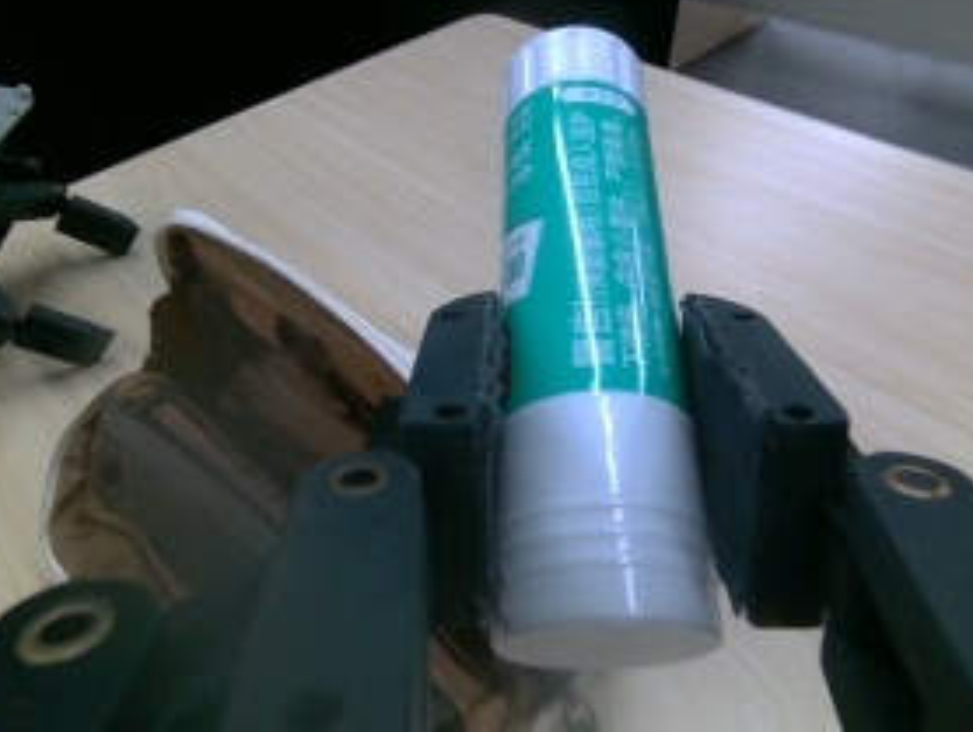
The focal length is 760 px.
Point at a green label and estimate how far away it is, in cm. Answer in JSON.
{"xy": [589, 295], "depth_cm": 9.7}
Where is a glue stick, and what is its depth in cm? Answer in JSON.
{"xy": [610, 600], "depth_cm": 7.6}
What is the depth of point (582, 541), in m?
0.079
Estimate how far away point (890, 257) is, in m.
0.406
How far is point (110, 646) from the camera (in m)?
0.054
